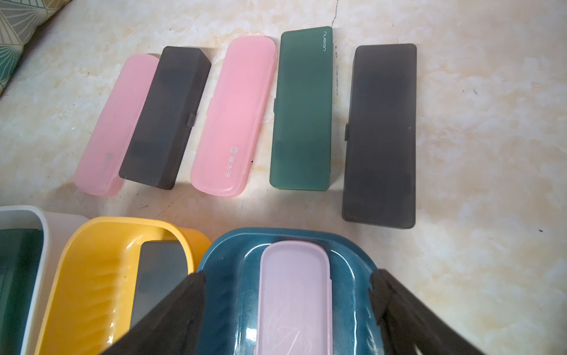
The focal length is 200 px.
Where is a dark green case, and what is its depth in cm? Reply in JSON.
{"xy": [301, 107], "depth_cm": 25.0}
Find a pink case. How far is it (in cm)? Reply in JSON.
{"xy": [234, 116], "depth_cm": 27.4}
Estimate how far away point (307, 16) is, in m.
0.313
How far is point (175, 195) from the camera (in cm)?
28.6
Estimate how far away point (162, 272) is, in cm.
23.4
